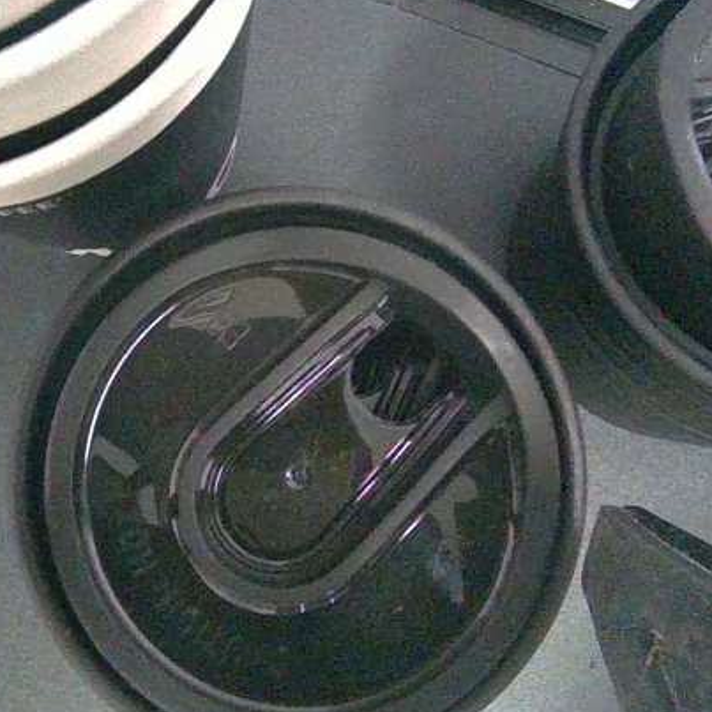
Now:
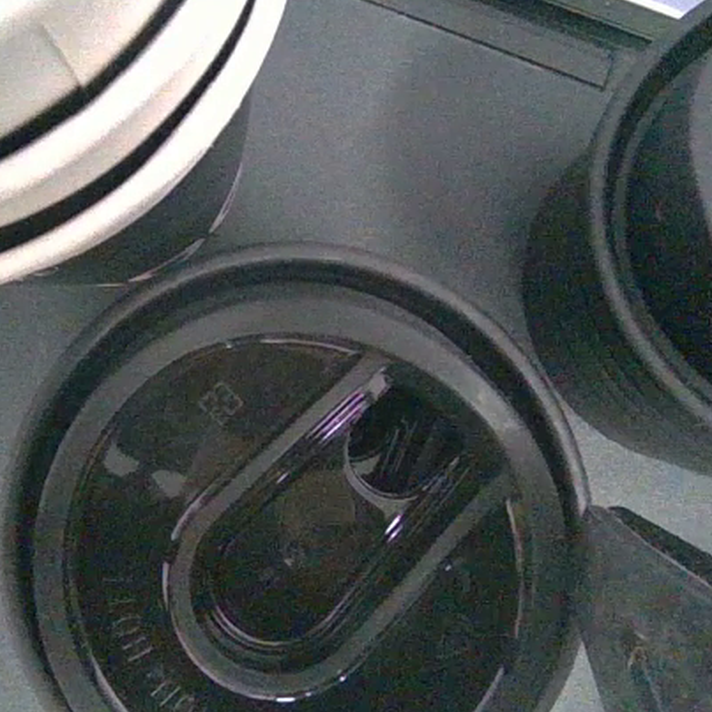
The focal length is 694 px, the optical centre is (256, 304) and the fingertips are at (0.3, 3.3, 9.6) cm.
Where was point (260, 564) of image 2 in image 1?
[264, 486]
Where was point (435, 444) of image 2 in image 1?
[434, 377]
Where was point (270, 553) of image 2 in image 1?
[275, 476]
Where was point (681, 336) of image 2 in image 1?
[657, 290]
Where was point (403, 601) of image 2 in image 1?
[400, 523]
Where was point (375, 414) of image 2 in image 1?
[376, 352]
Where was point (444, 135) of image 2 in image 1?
[431, 118]
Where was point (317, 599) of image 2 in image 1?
[319, 520]
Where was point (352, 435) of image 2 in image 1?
[354, 369]
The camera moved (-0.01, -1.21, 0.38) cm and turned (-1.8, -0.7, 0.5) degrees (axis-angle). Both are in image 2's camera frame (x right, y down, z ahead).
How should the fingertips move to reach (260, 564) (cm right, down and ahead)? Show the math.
Match in image 1: (264, 486)
Lens distortion: small
With the camera's turn undone = (264, 486) rotated by (1.8, 0.7, -0.5) degrees = (274, 463)
Parallax in y = 463 - 564 = -101 px
Pixels from centre = 463 - 304 = 159 px
Depth = (focal length × move down - pixels from centre × move ahead) / parallax = (694 × (-1.21) - 159 × 0.38) / (-101) = (-839.74 - 60.42) / (-101) = -900.16 / (-101) = 8.9 cm
Right of the camera = (x - centre x) × depth / focal length = (260 - 256) × 8.9 / 694 = 0.1 cm
Down from the camera = (y - centre y) × depth / focal length = (564 - 304) × 8.9 / 694 = 3.3 cm
From the fingertips = (right, down, depth) - fingertips = (0.1, 3.3, 8.9) - (0.3, 3.3, 9.6) = (-0.2, 0.0, -0.7) cm
Between the fingers? yes
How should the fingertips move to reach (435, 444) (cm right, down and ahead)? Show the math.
Match in image 1: (434, 377)
Lens distortion: small
With the camera's turn undone = (434, 377) rotated by (1.8, 0.7, -0.5) degrees = (443, 354)
Parallax in y = 354 - 444 = -90 px
Pixels from centre = 354 - 304 = 50 px
Depth = (focal length × move down - pixels from centre × move ahead) / parallax = (694 × (-1.21) - 50 × 0.38) / (-90) = (-839.74 - 19) / (-90) = -858.74 / (-90) = 9.5 cm
Right of the camera = (x - centre x) × depth / focal length = (435 - 256) × 9.5 / 694 = 2.5 cm
Down from the camera = (y - centre y) × depth / focal length = (444 - 304) × 9.5 / 694 = 1.9 cm
From the fingertips = (right, down, depth) - fingertips = (2.5, 1.9, 9.5) - (0.3, 3.3, 9.6) = (2.2, -1.4, -0.1) cm
Between the fingers? maybe
